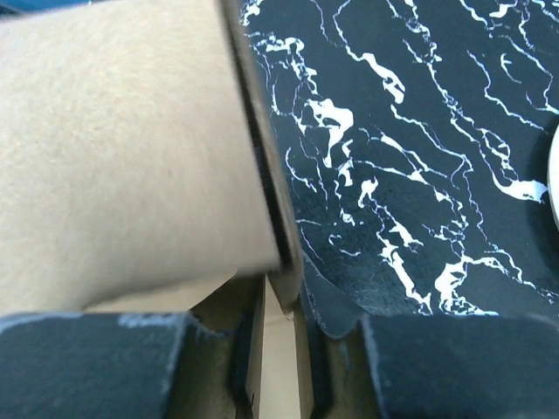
Q: Find the black marbled table. Give the pixel, then the depth in inches.
A: <419, 175>, 9.3in
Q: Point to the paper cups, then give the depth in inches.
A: Not in the image
Q: Estimate how far from the lens pixel <435, 240> is. Give it in inches.
A: 8.7in
Q: When you look at this photo, can you tell me which of the two, pixel <410, 252> or pixel <304, 283>, is positioned farther away from the camera that took it?
A: Pixel <410, 252>
